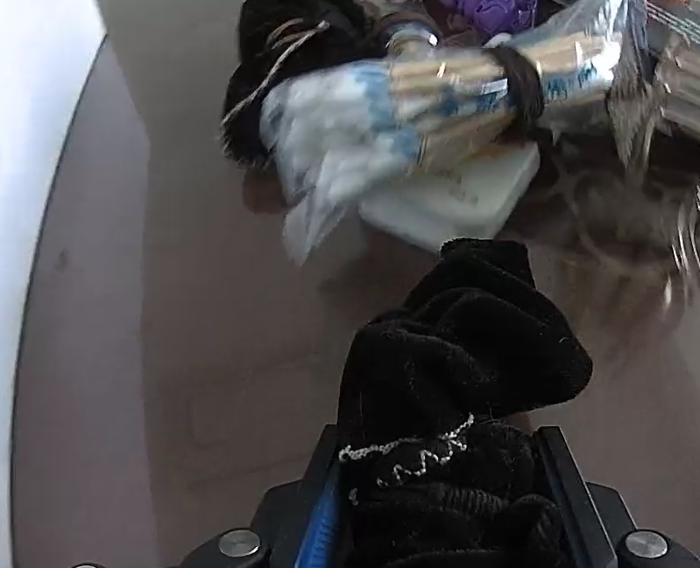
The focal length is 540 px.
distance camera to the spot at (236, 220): 212 millimetres
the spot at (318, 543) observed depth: 83 millimetres
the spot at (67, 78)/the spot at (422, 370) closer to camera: the spot at (422, 370)
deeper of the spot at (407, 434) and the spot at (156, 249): the spot at (156, 249)
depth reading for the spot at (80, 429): 168 millimetres
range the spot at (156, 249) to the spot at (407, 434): 144 millimetres
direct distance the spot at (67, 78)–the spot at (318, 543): 293 millimetres
